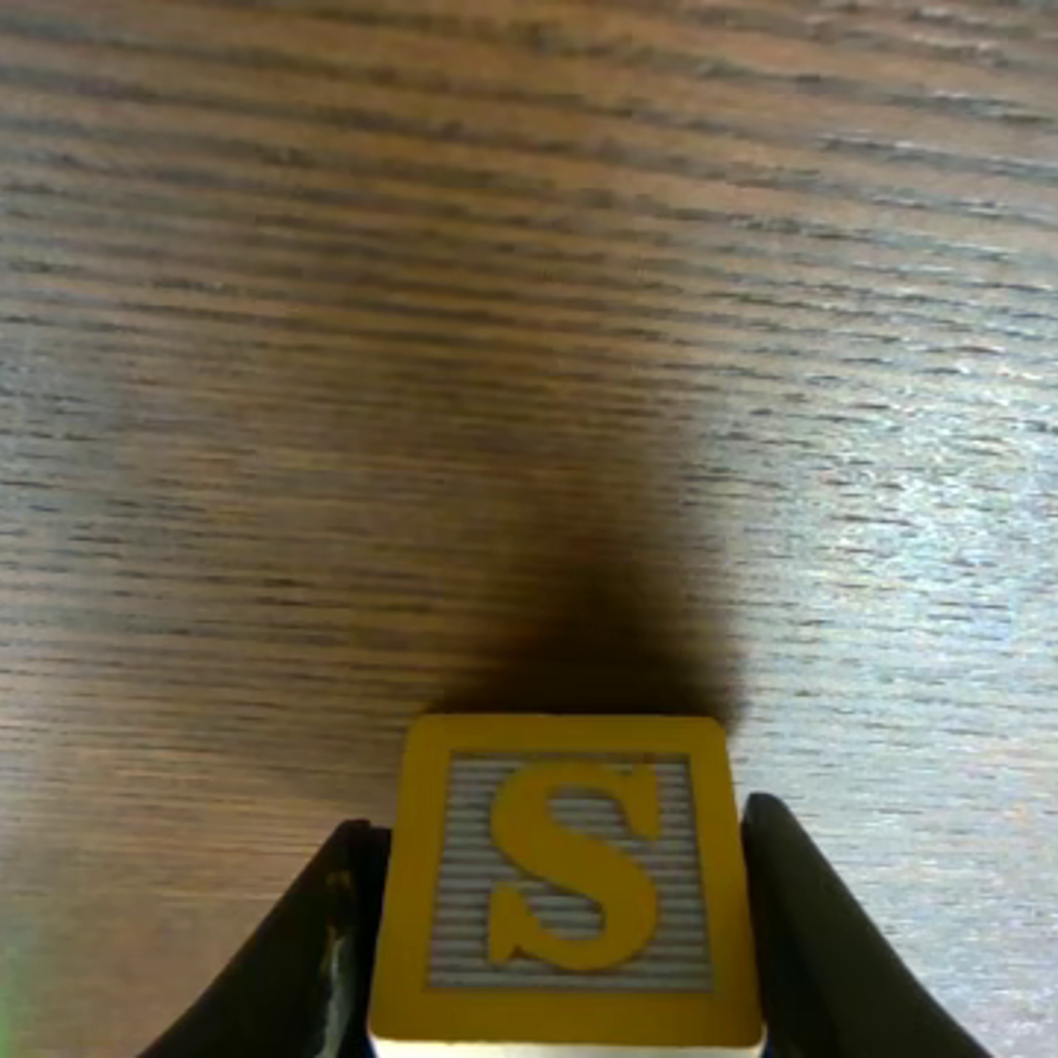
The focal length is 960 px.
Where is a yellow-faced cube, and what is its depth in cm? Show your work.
Position in the image: (568, 930)
Opposite edges: (389, 886), (745, 886)
Apparent size = 745 − 389 = 356 px
Actual size ≈ 3.0 cm
Distance = focal length × actual size / apparent size = 960 × 3.0 / 356 = 8.1 cm
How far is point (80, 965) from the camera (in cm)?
12.6
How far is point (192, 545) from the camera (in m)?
0.08
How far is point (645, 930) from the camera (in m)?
0.08
